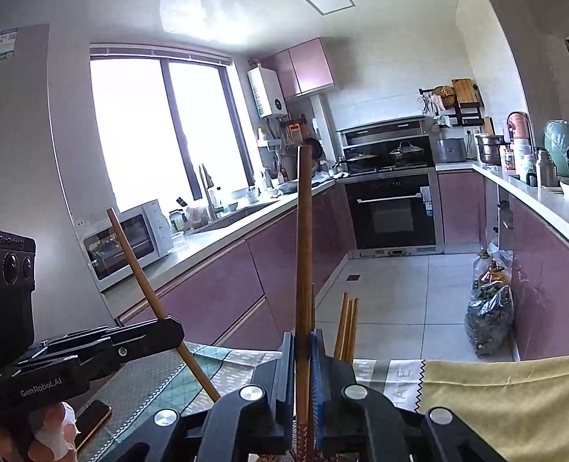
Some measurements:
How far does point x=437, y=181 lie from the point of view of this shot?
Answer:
approx. 198.7 cm
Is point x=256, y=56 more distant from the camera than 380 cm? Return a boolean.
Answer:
false
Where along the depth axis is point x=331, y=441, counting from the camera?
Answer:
approx. 5.8 cm
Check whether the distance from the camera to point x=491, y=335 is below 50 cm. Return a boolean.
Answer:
false
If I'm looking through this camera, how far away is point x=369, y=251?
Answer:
approx. 249.2 cm
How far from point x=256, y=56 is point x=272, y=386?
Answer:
approx. 311.8 cm
